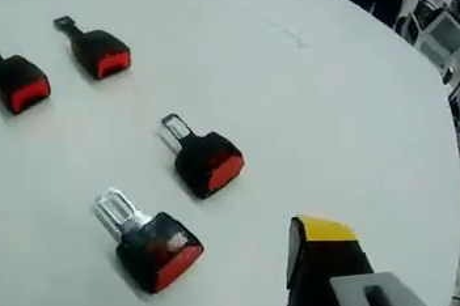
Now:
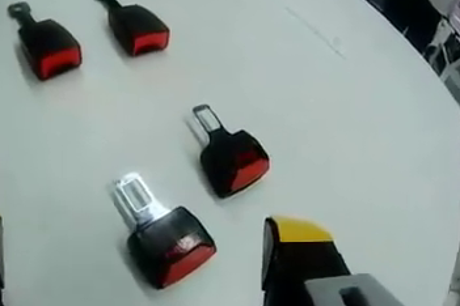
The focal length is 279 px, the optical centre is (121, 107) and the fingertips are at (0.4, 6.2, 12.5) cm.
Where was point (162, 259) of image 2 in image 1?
[151, 264]
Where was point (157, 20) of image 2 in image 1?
[118, 41]
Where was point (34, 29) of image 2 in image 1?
[3, 66]
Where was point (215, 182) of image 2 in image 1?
[193, 185]
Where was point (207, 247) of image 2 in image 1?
[194, 248]
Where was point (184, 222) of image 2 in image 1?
[167, 227]
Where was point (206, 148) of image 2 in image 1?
[179, 155]
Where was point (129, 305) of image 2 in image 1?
out of view
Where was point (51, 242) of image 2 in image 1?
[43, 262]
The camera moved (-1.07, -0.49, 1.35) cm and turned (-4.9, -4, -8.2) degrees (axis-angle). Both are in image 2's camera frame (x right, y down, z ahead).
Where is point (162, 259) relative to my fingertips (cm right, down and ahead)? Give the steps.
In image 1: (151, 264)
Lens distortion: too large to triangulate
Depth by eye ~ 15.9 cm
Right of the camera ~ 2.6 cm
Down from the camera ~ 9.8 cm
From the fingertips = (right, down, depth) - fingertips = (2.6, 9.8, 15.9) - (0.4, 6.2, 12.5) = (2.2, 3.6, 3.4) cm
Between the fingers? no
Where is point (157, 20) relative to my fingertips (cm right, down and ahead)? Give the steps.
In image 1: (118, 41)
Lens distortion: small
Corrected for the turn = (118, 41) rotated by (4.9, 4, 8.2) degrees = (149, 17)
Disparity in x = 149 - 157 = -8 px, too small to triangulate
Depth by eye ~ 31.8 cm
Right of the camera ~ 4.3 cm
Down from the camera ~ -10.4 cm
From the fingertips = (right, down, depth) - fingertips = (4.3, -10.4, 31.8) - (0.4, 6.2, 12.5) = (3.9, -16.6, 19.3) cm
Between the fingers? no
